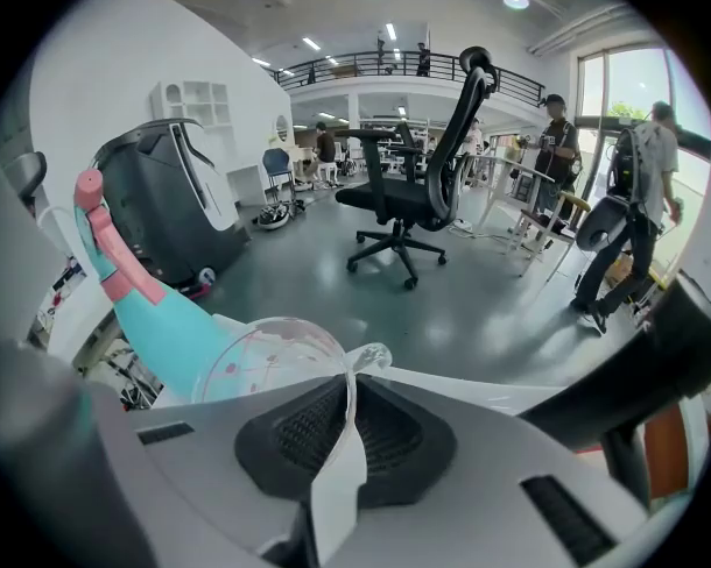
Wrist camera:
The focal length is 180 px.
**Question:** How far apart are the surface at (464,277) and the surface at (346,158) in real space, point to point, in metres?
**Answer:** 5.449m

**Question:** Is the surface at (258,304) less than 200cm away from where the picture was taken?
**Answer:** yes

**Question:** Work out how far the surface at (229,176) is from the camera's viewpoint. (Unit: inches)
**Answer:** 79.8in

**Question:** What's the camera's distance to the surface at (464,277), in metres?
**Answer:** 1.010m

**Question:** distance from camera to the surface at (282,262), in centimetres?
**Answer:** 116.5cm

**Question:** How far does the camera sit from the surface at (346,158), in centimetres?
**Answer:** 475.1cm

